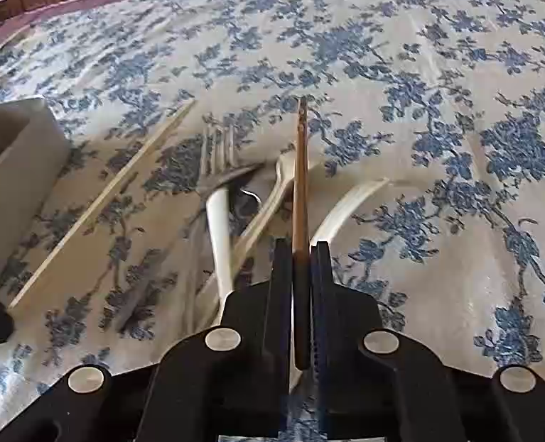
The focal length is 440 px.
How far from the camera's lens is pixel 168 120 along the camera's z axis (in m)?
0.352

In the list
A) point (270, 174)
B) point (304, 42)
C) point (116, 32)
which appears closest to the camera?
point (270, 174)

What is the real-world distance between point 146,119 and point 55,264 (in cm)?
15.8

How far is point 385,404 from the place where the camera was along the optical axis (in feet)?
0.238

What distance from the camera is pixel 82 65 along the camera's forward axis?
0.492 meters

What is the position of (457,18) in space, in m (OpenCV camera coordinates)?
(0.190, -0.202, 0.384)

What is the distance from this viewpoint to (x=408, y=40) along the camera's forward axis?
37.1cm

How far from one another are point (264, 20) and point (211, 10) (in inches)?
4.26

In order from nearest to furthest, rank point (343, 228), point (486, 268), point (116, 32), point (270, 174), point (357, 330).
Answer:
point (357, 330), point (486, 268), point (343, 228), point (270, 174), point (116, 32)

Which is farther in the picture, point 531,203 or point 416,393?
point 531,203

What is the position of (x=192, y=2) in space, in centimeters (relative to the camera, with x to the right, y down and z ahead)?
(-12.1, -31.3, 57.1)

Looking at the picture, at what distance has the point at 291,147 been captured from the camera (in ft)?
0.970

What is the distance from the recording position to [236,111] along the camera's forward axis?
1.123 feet

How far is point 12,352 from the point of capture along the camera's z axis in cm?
22.1

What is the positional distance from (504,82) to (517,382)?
301mm

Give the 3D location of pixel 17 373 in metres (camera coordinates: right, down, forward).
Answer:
(-0.146, 0.094, 0.211)

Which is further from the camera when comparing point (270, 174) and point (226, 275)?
point (270, 174)

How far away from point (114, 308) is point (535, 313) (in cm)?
21.7

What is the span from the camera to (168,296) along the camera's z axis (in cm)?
23.3

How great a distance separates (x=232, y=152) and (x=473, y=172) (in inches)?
6.44

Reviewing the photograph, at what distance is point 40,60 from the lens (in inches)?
22.02
